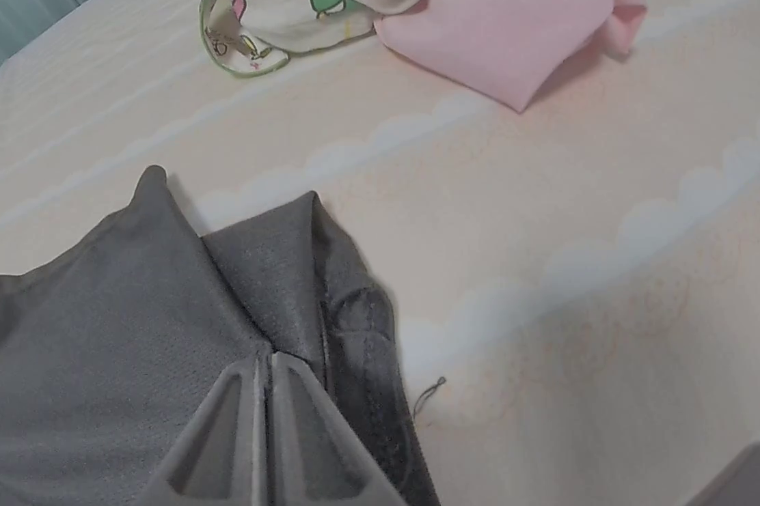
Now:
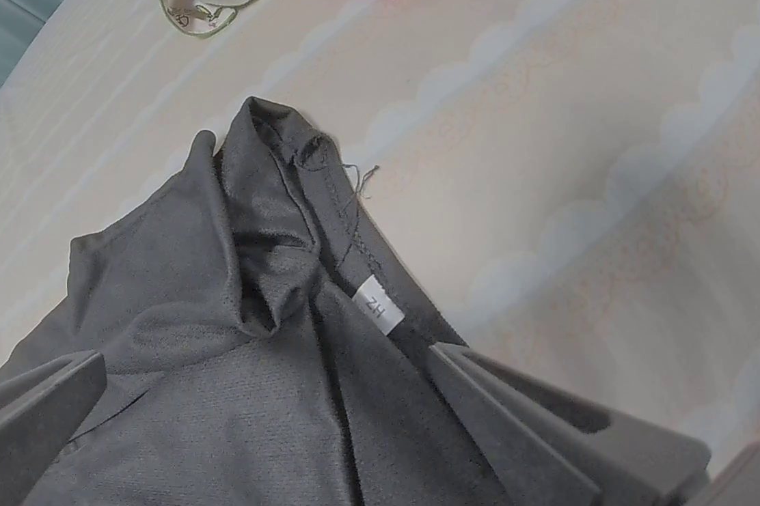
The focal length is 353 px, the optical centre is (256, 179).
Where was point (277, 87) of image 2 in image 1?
[325, 183]
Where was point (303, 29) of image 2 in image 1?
[379, 113]
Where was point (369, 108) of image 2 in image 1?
[463, 273]
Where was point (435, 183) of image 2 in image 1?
[537, 430]
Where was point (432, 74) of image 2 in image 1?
[565, 250]
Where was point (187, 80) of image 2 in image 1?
[202, 125]
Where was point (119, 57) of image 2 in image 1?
[135, 65]
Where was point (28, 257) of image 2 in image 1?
out of view
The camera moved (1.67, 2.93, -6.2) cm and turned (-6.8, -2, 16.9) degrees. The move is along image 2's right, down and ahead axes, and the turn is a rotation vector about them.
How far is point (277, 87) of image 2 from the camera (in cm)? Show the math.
Match in image 1: (325, 183)
Lens distortion: small
Without the rotation = (325, 183) rotated by (6.8, 2, -16.9) degrees = (330, 119)
Disparity in x = 330 - 277 = 53 px
Pixels from centre = 330 - 256 = 74 px
Depth = (focal length · move right - pixels from centre · move ahead) / disparity = (353 · 1.67 - 74 · (-6.2)) / 53 = (589.51 - (-458.8)) / 53 = 1048.31 / 53 = 19.8 cm
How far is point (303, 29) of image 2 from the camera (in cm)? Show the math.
Match in image 1: (379, 113)
Lens distortion: small
Without the rotation = (379, 113) rotated by (6.8, 2, -16.9) degrees = (365, 31)
Disparity in x = 365 - 303 = 62 px
Pixels from centre = 365 - 256 = 109 px
Depth = (focal length · move right - pixels from centre · move ahead) / disparity = (353 · 1.67 - 109 · (-6.2)) / 62 = (589.51 - (-675.8)) / 62 = 1265.31 / 62 = 20.4 cm
